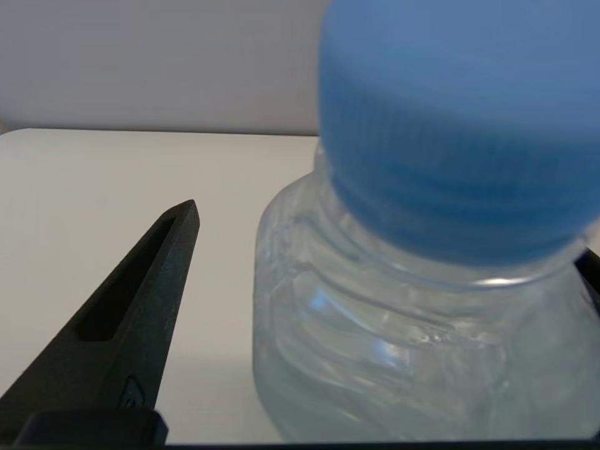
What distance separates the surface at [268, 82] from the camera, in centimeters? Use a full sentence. The distance between the lens and the surface at [268, 82] is 26.3cm.
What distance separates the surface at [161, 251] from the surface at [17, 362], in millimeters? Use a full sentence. In the real scene, the surface at [161, 251] and the surface at [17, 362] are separated by 159mm, point to point.
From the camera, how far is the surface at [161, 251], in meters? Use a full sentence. From the lens, the surface at [161, 251] is about 0.099m away.
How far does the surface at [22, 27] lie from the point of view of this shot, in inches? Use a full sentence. Looking through the camera, the surface at [22, 27] is about 9.9in away.
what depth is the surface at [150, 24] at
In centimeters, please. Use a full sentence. The camera sees the surface at [150, 24] at a depth of 24.0cm.
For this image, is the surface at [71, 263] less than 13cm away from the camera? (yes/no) no
